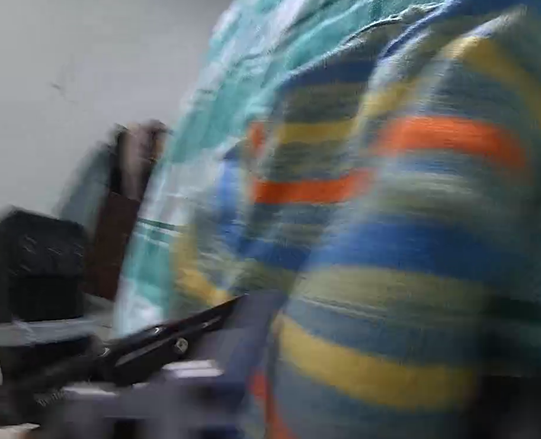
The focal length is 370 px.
> What distance is the spot at [137, 311] from the camera at (feet)?
Roughly 1.6 feet.
> What distance is the spot at [67, 31] from the camera at (feet)?
Roughly 5.1 feet.
> What distance is the spot at [173, 108] from the camera at (feet)?
Roughly 6.2 feet.
> What distance is the spot at [521, 27] from the camera at (feet)?
Roughly 0.2 feet.
> What distance is the spot at [106, 83] from the camera at (feet)?
Roughly 5.6 feet.
> What distance is the spot at [101, 202] from the camera at (feet)?
Roughly 4.5 feet.
> Please estimate how far the spot at [521, 27] lies from the spot at [106, 83]. Use feet.
Roughly 6.6 feet.
